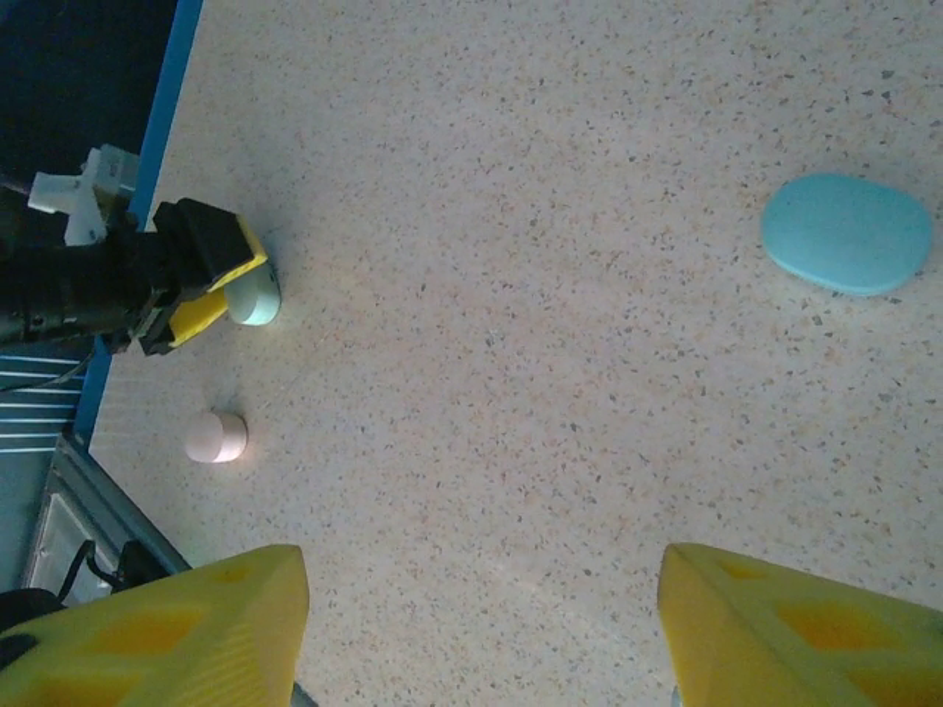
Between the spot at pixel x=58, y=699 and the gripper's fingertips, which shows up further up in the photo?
The gripper's fingertips.
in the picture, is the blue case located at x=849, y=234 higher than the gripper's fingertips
Yes.
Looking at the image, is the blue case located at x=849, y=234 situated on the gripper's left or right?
Right.
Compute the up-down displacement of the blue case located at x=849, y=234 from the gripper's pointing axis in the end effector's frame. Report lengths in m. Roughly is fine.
Up 0.02 m.
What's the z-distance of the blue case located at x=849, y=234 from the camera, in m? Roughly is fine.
Approximately 0.22 m.
